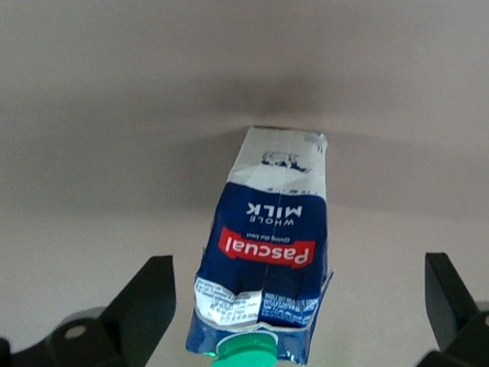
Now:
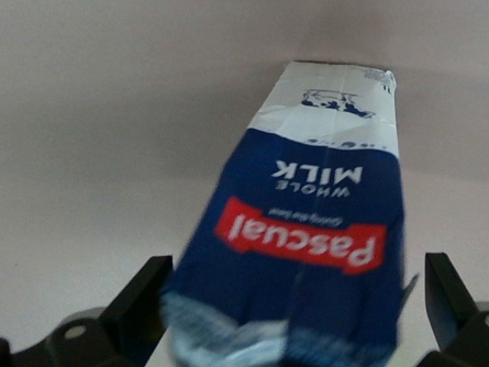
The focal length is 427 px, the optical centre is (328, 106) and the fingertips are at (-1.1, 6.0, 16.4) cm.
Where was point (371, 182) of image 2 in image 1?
[308, 216]
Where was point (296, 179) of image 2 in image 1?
[261, 215]
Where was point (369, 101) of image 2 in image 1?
[307, 160]
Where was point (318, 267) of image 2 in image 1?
[277, 265]
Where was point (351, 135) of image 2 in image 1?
[295, 185]
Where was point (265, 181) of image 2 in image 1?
[242, 217]
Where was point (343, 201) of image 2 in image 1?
[290, 228]
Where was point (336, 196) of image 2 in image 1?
[286, 224]
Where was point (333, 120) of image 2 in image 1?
[283, 175]
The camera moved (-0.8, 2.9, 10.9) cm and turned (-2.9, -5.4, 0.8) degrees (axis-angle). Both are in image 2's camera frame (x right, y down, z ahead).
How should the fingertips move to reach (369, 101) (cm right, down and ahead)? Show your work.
Same point in image 1: (307, 160)
Lens distortion: small
With the camera's turn undone = (307, 160) rotated by (2.9, 5.4, -0.8) degrees = (348, 138)
Disparity in y = 138 - 101 = 37 px
Pixels from centre = 138 - 106 = 32 px
Depth = (focal length * move down - pixels from centre * move ahead) / disparity = (427 * 2.9 - 32 * 10.9) / 37 = (1238.3 - 348.8) / 37 = 889.5 / 37 = 24.0 cm
Right of the camera = (x - centre x) * depth / focal length = (369 - 328) * 24.0 / 427 = 2.3 cm
Down from the camera = (y - centre y) * depth / focal length = (101 - 106) * 24.0 / 427 = -0.3 cm
Offset = (right, down, depth) - fingertips = (2.3, -0.3, 24.0) - (-1.1, 6.0, 16.4) = (3.4, -6.3, 7.6) cm
Between the fingers? no
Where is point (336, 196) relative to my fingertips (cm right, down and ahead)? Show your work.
Same point in image 1: (286, 224)
Lens distortion: small
With the camera's turn undone = (286, 224) rotated by (2.9, 5.4, -0.8) degrees = (328, 201)
Disparity in x = 328 - 336 = -8 px, too small to triangulate
Depth by eye ≈ 15.4 cm
Right of the camera = (x - centre x) * depth / focal length = (336 - 328) * 15.4 / 427 = 0.3 cm
Down from the camera = (y - centre y) * depth / focal length = (196 - 106) * 15.4 / 427 = 3.2 cm
Offset = (right, down, depth) - fingertips = (0.3, 3.2, 15.4) - (-1.1, 6.0, 16.4) = (1.4, -2.8, -1.0) cm
Between the fingers? no
